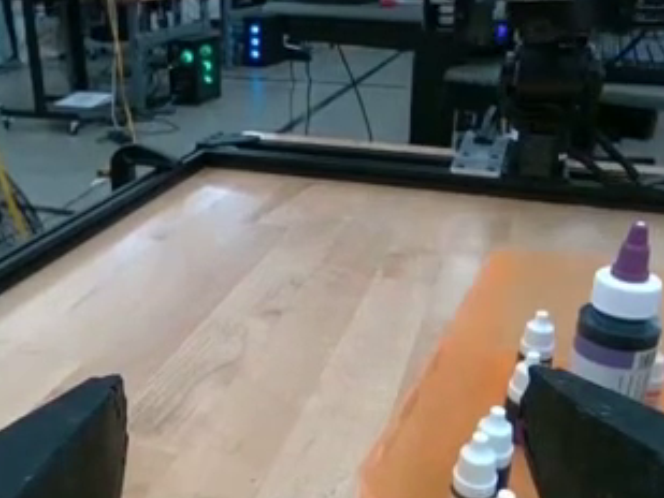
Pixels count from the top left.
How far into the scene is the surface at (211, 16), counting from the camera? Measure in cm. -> The depth is 489.2 centimeters.
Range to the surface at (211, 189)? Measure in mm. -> Maybe 733 millimeters.
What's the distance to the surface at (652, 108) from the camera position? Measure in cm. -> Estimated at 92.9 centimeters.
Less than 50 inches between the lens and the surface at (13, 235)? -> No
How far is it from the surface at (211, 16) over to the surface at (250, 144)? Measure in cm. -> It's about 439.0 centimeters.
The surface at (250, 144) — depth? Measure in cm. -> That's 84.5 centimeters.
